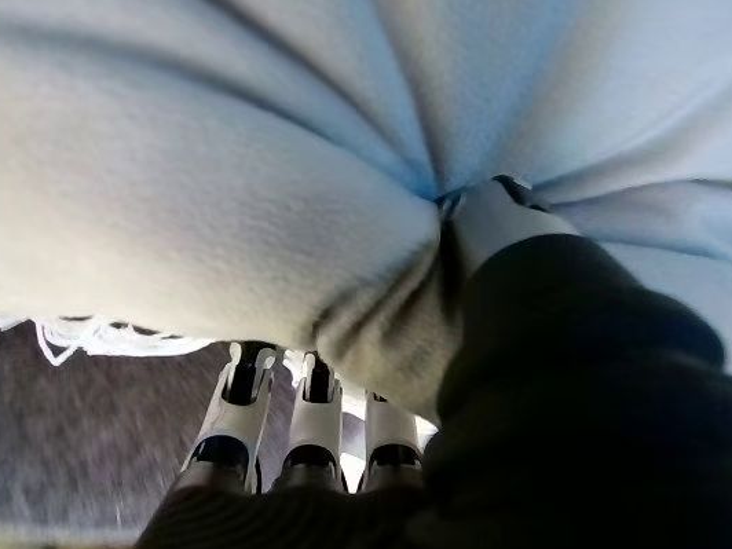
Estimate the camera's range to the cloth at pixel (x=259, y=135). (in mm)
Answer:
74 mm
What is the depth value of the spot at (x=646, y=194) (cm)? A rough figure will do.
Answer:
11 cm
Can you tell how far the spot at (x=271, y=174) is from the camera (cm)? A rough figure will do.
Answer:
7 cm
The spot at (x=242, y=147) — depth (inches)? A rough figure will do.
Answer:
3 in
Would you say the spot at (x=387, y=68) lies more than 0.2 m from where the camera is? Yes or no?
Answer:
no
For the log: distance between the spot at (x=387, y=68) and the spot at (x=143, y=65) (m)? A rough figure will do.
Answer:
0.04 m
